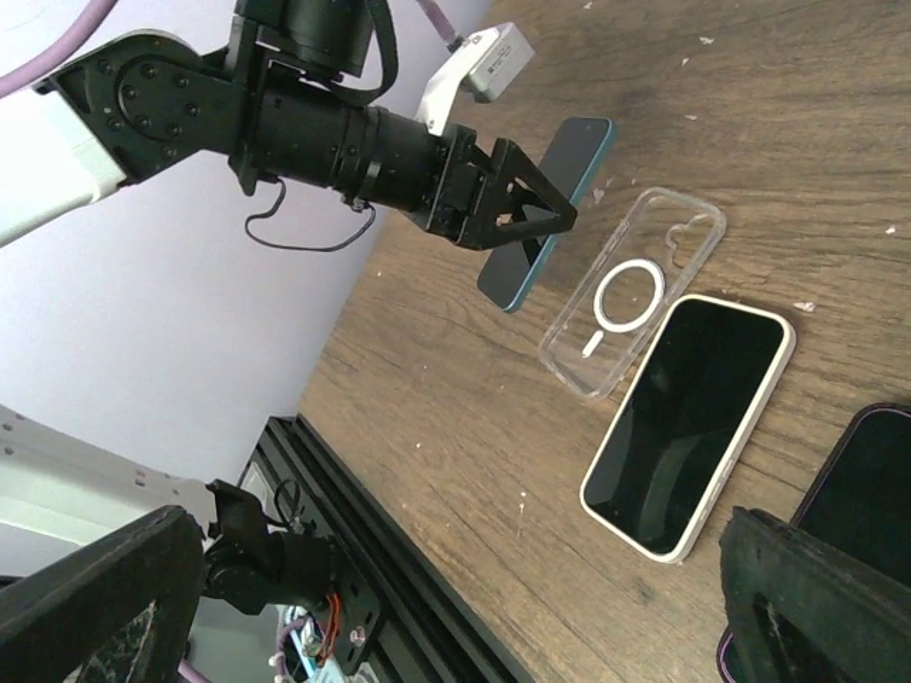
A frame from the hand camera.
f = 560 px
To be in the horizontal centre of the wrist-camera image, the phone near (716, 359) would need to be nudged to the left.
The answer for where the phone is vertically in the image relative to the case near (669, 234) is down.
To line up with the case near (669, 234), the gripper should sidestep right.
